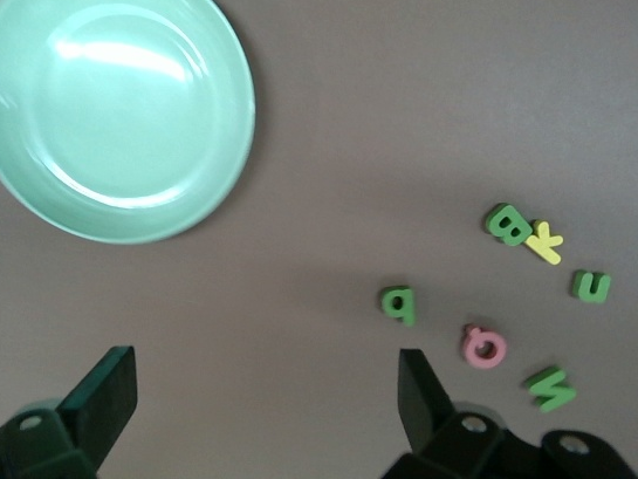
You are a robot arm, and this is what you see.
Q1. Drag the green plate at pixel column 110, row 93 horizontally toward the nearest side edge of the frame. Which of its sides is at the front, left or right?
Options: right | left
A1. left

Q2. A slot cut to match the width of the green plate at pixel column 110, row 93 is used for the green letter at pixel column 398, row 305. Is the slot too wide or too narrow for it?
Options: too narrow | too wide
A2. too wide

